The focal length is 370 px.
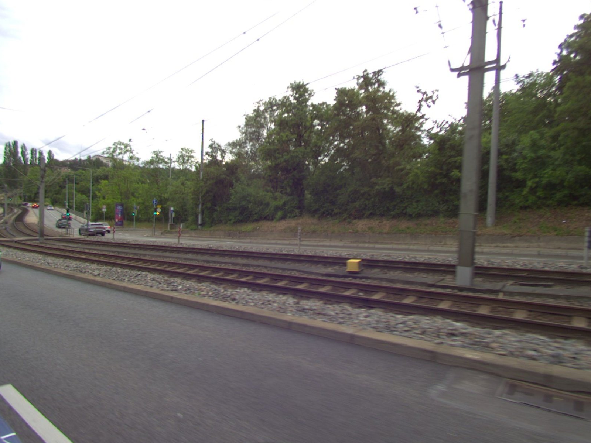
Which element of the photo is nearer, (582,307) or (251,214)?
(582,307)

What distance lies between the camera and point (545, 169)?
19.7m

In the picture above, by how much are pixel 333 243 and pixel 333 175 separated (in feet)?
18.1

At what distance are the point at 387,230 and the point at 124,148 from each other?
195ft

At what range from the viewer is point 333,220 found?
27.9 metres

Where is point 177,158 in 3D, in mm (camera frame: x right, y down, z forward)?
(-21649, -11277, 66141)

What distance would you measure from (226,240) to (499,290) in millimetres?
28186

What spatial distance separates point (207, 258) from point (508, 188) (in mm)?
17464

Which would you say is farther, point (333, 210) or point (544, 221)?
point (333, 210)

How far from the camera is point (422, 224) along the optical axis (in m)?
23.1

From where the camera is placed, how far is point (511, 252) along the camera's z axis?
17.4 meters

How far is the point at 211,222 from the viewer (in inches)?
1507

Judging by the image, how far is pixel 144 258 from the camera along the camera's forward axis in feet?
54.2

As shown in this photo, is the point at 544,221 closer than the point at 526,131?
Yes

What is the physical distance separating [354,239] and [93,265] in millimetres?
15894

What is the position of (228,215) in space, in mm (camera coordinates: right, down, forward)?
(-6732, -587, 36255)

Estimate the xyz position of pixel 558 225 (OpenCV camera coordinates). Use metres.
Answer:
(12.49, 0.19, 18.49)

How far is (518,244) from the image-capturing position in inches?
735

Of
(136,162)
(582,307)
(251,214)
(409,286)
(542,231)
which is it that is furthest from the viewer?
(136,162)

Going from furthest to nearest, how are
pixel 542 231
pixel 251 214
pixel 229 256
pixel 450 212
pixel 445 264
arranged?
pixel 251 214 > pixel 450 212 > pixel 542 231 > pixel 229 256 > pixel 445 264

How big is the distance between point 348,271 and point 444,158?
1451cm

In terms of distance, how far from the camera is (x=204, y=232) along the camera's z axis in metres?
37.3

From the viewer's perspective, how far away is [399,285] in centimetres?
882
